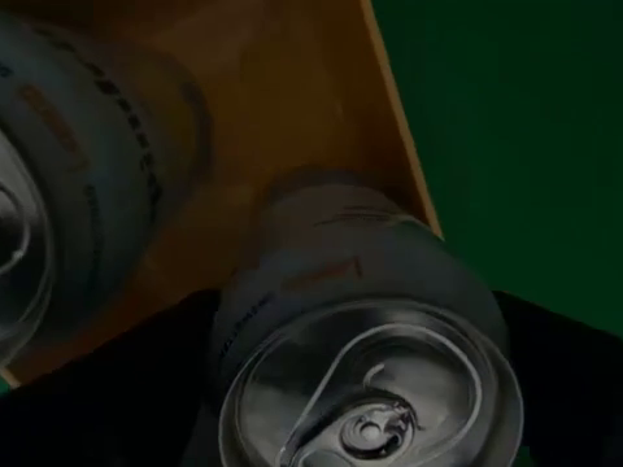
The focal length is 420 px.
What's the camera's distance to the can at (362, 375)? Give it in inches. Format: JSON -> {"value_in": 2.9}
